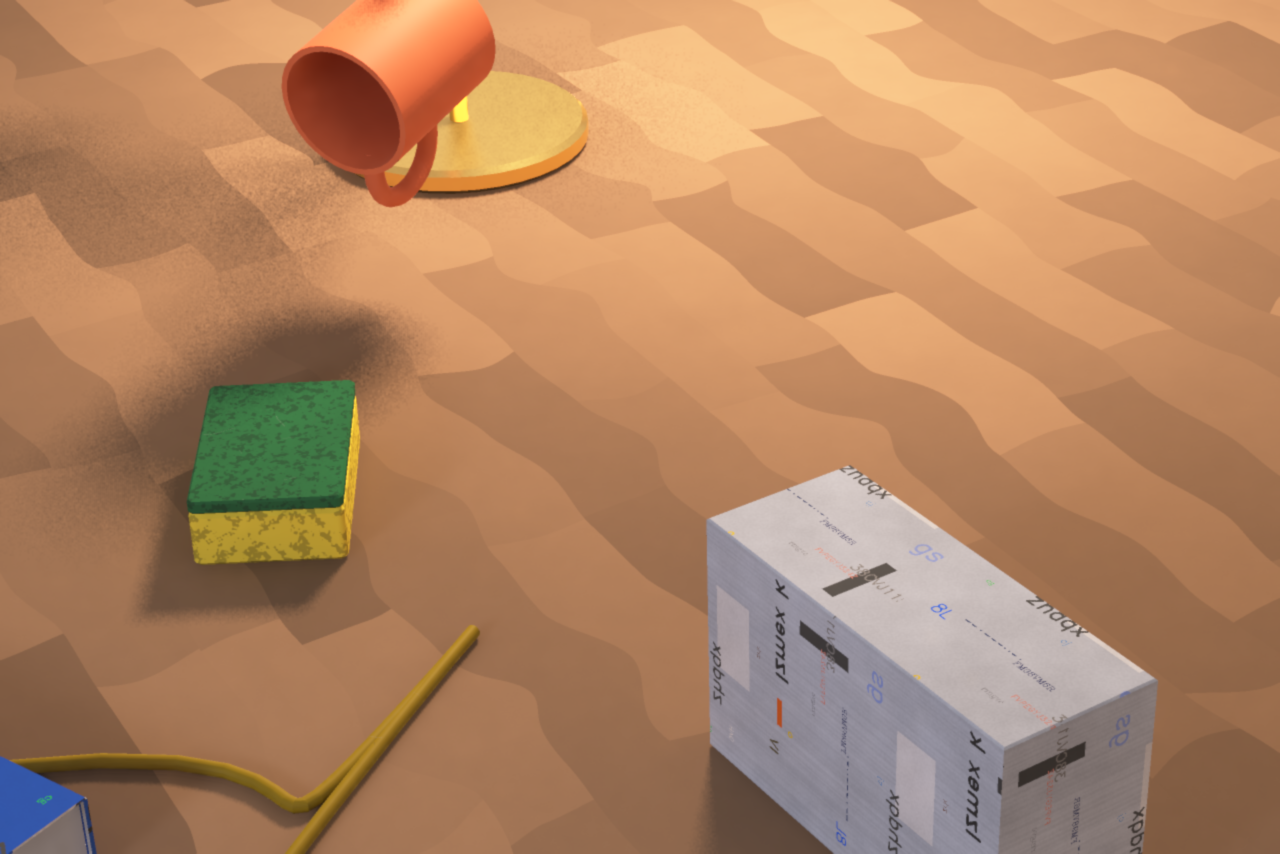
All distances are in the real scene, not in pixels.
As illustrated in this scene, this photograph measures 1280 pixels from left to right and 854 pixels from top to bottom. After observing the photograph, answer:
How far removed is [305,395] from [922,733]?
1.339ft

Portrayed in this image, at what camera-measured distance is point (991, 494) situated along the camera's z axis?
1.125 meters

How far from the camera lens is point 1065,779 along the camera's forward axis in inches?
32.64

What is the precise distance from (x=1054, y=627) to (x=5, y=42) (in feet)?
3.194

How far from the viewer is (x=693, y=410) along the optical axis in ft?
3.919

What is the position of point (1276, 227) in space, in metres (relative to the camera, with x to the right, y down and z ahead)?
(0.331, -0.104, 1.342)

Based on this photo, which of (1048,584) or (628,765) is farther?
(1048,584)

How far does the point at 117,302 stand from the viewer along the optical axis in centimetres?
130.4

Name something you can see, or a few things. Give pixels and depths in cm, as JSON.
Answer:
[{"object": "mug", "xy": [410, 68], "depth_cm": 120.0}, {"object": "sponge", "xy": [275, 473], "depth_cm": 109.4}]

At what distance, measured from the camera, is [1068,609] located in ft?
3.437

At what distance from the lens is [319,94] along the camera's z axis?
4.084 ft

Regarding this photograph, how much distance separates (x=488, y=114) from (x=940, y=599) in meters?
0.658

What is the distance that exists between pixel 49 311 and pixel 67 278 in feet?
0.119

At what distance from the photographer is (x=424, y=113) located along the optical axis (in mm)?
1211

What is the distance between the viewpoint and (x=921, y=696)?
837 millimetres

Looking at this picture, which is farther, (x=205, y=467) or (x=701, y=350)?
(x=701, y=350)

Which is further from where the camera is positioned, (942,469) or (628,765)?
(942,469)

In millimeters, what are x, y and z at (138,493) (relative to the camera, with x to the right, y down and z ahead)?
(-223, 30, 1144)
